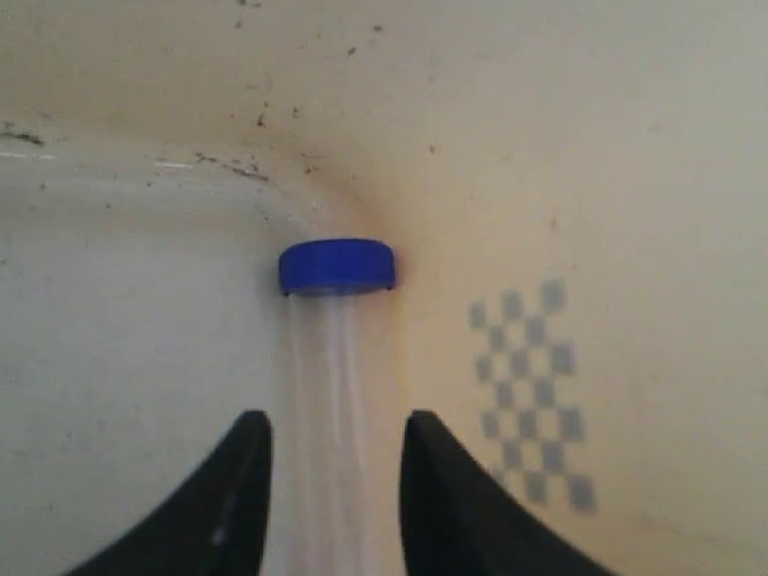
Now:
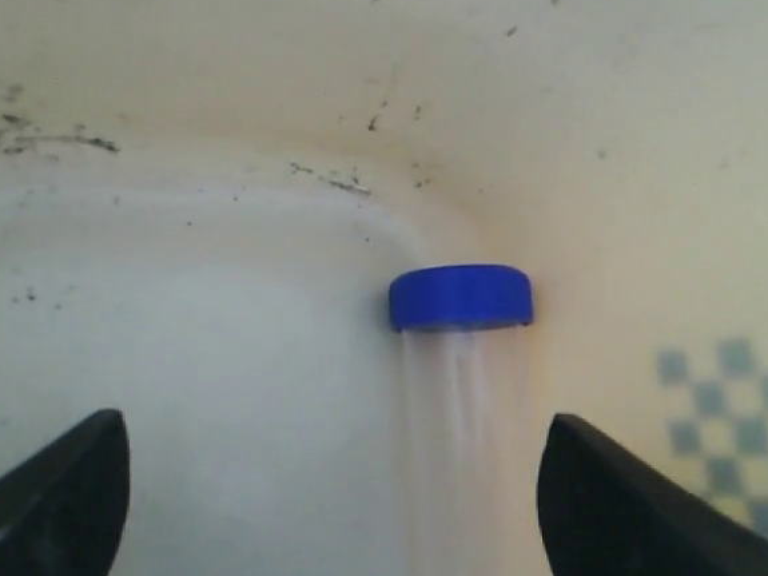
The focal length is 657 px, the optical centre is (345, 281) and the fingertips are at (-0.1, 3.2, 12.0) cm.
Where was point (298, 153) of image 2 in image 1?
[202, 144]
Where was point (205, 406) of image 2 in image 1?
[121, 361]
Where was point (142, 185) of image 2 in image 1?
[66, 174]
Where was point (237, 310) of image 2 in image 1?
[150, 281]
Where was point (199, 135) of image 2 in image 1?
[114, 131]
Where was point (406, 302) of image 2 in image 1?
[290, 270]
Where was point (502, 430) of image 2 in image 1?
[369, 378]
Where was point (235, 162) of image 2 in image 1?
[148, 153]
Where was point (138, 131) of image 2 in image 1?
[60, 128]
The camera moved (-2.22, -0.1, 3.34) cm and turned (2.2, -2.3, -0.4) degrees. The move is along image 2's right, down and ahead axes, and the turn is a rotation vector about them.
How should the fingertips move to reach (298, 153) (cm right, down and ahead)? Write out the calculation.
Match in image 1: (202, 144)
Lens distortion: small
With the camera's turn undone = (202, 144) rotated by (-2.2, 2.3, 0.4) degrees = (231, 170)
Parallax in x = 231 − 298 = -67 px
Pixels from centre = 231 − 345 = -114 px
Depth = (focal length × move right − pixels from centre × move ahead) ÷ parallax = (657 × (-2.22) − (-114) × 3.34) ÷ (-67) = (-1458.54 − (-380.76)) ÷ (-67) = -1077.78 ÷ (-67) = 16.1 cm
Right of the camera = (x − centre x) × depth ÷ focal length = (298 − 345) × 16.1 ÷ 657 = -1.2 cm
Down from the camera = (y − centre y) × depth ÷ focal length = (153 − 281) × 16.1 ÷ 657 = -3.1 cm
Offset = (right, down, depth) − fingertips = (-1.2, -3.1, 16.1) − (-0.1, 3.2, 12.0) = (-1.1, -6.3, 4.1) cm
Between the fingers? no
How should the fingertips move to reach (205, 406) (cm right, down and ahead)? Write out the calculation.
Match in image 1: (121, 361)
Lens distortion: small
With the camera's turn undone = (121, 361) rotated by (-2.2, 2.3, 0.4) degrees = (148, 384)
Parallax in x = 148 − 205 = -57 px
Pixels from centre = 148 − 345 = -197 px
Depth = (focal length × move right − pixels from centre × move ahead) ÷ parallax = (657 × (-2.22) − (-197) × 3.34) ÷ (-57) = (-1458.54 − (-657.98)) ÷ (-57) = -800.56 ÷ (-57) = 14.0 cm
Right of the camera = (x − centre x) × depth ÷ focal length = (205 − 345) × 14.0 ÷ 657 = -3.0 cm
Down from the camera = (y − centre y) × depth ÷ focal length = (406 − 281) × 14.0 ÷ 657 = 2.7 cm
Offset = (right, down, depth) − fingertips = (-3.0, 2.7, 14.0) − (-0.1, 3.2, 12.0) = (-2.9, -0.5, 2.0) cm
Between the fingers? no
